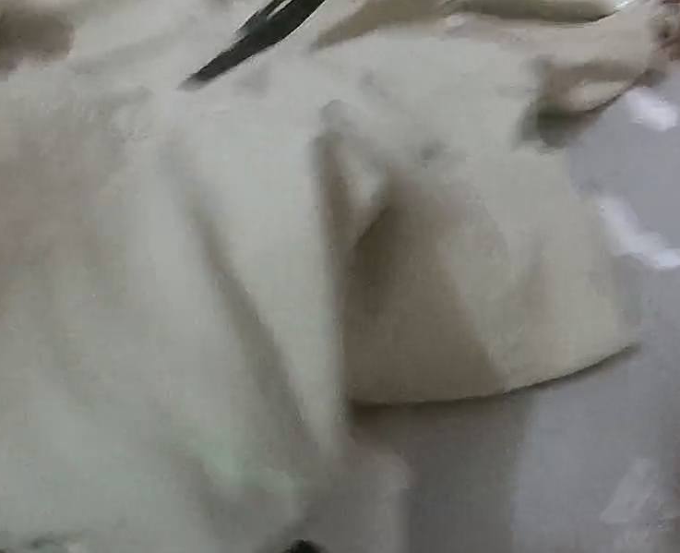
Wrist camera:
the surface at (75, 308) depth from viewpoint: 79 millimeters
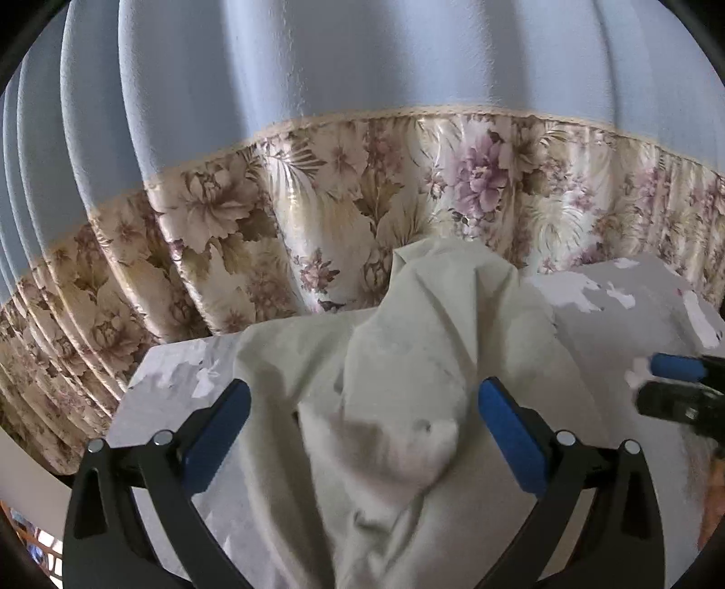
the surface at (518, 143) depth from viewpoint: 368 millimeters
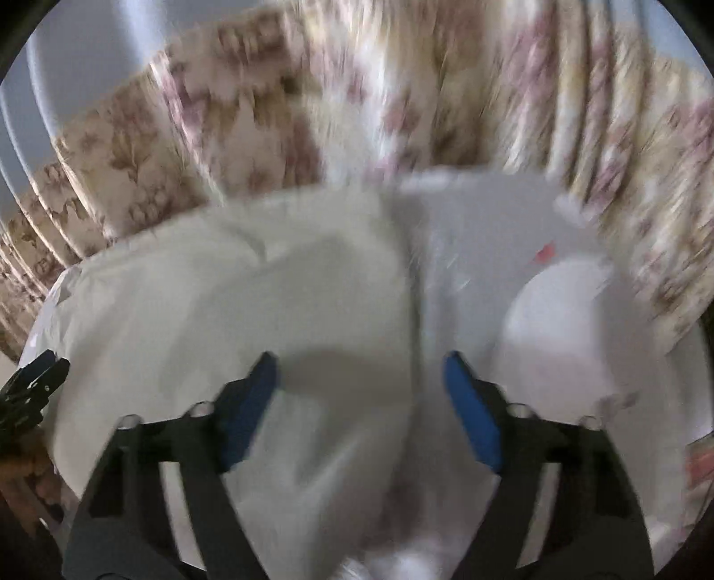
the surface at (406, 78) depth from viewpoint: 234 millimeters
